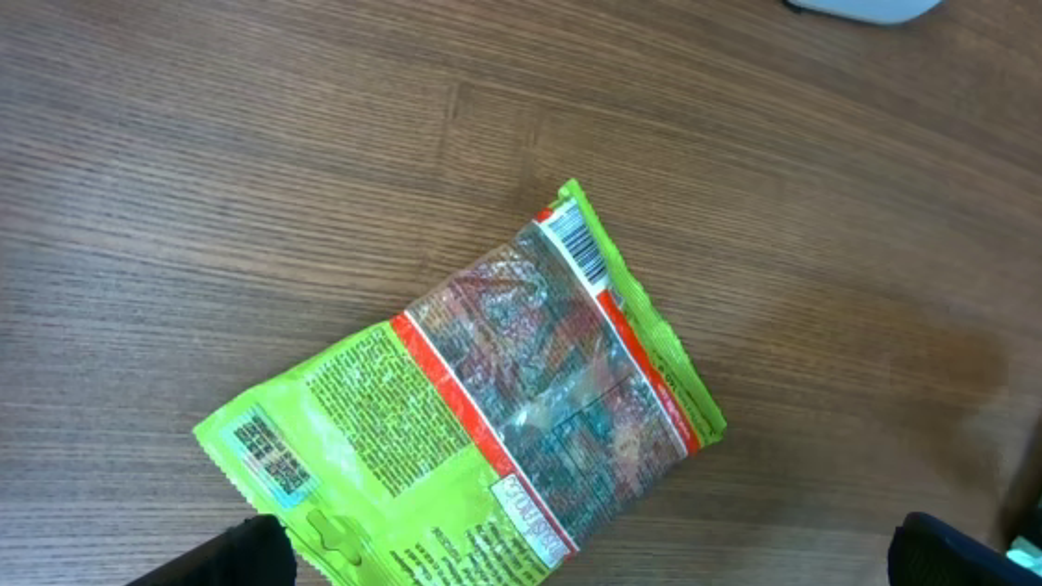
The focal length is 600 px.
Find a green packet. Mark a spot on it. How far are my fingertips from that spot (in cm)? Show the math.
Where the fingertips would meet: pixel (589, 548), depth ≈ 9.5 cm
Green packet: pixel (451, 445), depth ≈ 24.6 cm
Ahead = object depth − fingertip depth = 24.6 − 9.5 = 15.1 cm
Right of the fingertips ≈ -5.8 cm
Down from the fingertips ≈ 1.1 cm
Total distance = √(ahead² + right² + down²) = √(15.1² + (-5.8)² + 1.1²) = 16.2 cm
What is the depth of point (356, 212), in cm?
24.6
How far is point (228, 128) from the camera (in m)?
0.229
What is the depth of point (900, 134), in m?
0.338
